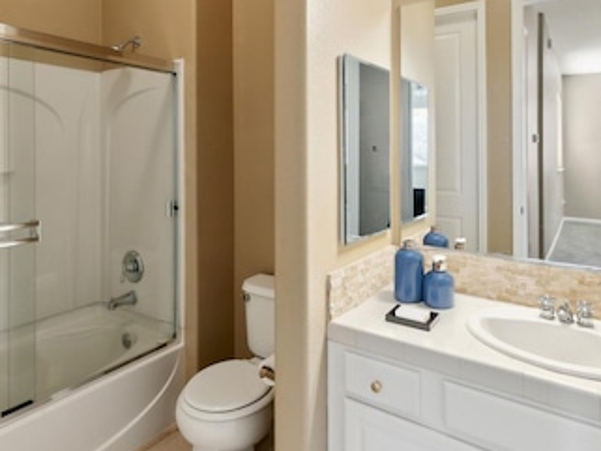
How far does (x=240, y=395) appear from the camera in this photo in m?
1.80

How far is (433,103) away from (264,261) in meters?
1.22

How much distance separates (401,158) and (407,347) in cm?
75

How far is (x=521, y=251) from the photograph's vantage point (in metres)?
1.61

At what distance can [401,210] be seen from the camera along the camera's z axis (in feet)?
5.85

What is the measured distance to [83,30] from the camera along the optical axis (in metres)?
2.42

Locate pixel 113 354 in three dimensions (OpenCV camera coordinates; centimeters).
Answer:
(-93, 61, 222)

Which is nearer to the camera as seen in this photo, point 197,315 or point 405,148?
point 405,148

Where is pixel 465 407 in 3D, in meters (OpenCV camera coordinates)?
(0.43, 0.46, 1.25)

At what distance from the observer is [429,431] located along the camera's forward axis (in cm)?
132

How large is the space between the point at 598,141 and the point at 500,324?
2.33 feet

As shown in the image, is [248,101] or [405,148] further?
[248,101]

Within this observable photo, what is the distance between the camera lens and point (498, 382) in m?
1.18

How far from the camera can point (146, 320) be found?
2.41m

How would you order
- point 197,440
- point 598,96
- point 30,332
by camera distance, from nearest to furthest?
1. point 598,96
2. point 197,440
3. point 30,332

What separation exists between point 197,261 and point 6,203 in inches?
37.0

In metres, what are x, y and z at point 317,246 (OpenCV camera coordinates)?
(0.05, 0.05, 1.38)

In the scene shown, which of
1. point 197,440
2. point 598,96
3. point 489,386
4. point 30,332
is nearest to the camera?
point 489,386

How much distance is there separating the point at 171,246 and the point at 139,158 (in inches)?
20.5

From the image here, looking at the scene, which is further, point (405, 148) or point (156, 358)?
point (156, 358)

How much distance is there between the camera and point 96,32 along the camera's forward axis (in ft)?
8.17

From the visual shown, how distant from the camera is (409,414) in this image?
1340 mm

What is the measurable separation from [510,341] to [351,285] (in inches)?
20.3
